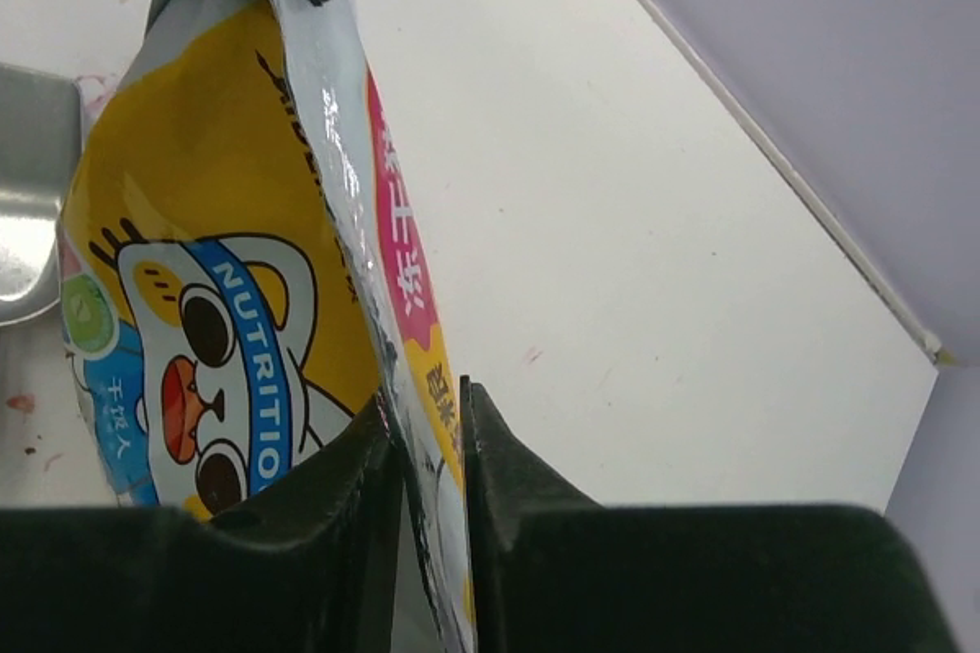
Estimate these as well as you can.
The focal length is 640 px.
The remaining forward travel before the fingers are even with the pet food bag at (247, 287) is 3.6 cm.
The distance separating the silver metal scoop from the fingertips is 31.9 cm.
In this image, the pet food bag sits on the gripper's left.
